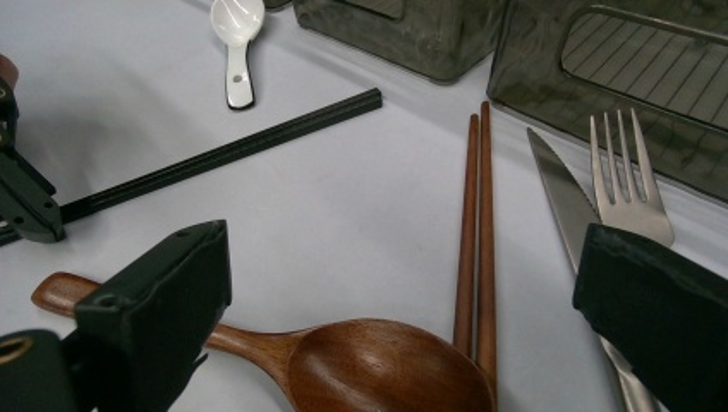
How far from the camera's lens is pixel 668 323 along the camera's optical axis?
0.07 metres

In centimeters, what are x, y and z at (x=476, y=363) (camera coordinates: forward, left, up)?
(12.6, -3.8, -5.3)

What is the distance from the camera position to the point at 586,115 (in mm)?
175

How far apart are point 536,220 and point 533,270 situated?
0.083 ft

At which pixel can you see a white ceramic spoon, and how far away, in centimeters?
(237, 33), 27.7 centimeters

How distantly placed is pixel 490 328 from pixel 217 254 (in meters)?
0.10

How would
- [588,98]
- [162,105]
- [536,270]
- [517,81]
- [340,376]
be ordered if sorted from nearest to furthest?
[340,376] → [536,270] → [588,98] → [517,81] → [162,105]

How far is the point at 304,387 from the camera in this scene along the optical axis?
0.12 meters

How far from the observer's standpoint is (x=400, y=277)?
152 millimetres

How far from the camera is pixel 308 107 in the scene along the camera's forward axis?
0.23 m

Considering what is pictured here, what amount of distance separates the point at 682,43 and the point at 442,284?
230mm

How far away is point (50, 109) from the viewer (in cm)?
25.7

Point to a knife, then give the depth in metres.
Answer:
[557,184], 0.172 metres

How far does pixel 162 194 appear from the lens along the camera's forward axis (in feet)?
0.64

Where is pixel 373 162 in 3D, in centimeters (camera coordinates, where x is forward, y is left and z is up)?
(19.4, -0.5, 2.3)

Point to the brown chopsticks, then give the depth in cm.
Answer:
(478,224), 16.5 cm

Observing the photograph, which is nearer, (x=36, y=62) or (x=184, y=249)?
(x=184, y=249)

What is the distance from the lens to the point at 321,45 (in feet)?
0.90

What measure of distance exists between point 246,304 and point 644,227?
165mm

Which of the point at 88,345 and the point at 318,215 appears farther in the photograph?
the point at 318,215
